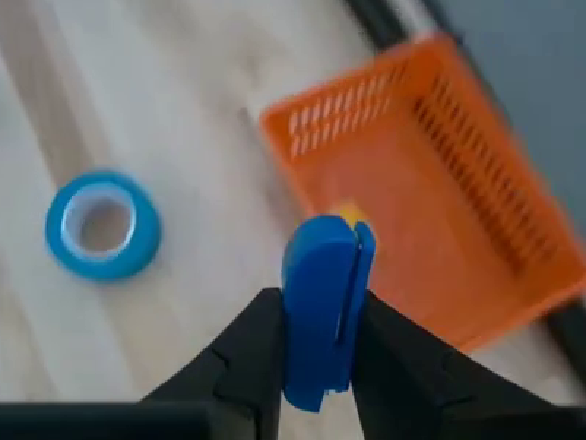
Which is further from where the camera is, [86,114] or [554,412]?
[86,114]

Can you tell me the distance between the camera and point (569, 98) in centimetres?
105.4

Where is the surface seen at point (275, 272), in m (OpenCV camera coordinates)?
(-0.011, 0.031, 0.283)

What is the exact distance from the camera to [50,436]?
0.034 m

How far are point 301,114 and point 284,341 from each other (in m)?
0.190

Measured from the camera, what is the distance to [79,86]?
30.7cm

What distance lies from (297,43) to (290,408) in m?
0.233

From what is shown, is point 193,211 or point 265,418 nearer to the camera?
point 265,418

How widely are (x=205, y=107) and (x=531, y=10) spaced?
1.076 meters

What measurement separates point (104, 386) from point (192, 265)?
0.276ft

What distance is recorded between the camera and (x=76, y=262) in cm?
25.6

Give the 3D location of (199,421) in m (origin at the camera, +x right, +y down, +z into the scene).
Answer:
(-0.007, 0.015, 0.034)

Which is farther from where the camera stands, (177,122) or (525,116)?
(525,116)

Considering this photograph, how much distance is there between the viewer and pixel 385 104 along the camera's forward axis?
293 millimetres

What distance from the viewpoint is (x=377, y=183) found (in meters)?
0.298

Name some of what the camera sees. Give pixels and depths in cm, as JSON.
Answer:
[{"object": "orange bin", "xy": [444, 202], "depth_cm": 29.6}, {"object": "small blue stapler", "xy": [323, 309], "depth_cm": 9.2}]

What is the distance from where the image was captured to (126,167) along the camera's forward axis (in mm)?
295

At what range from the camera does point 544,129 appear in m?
1.034
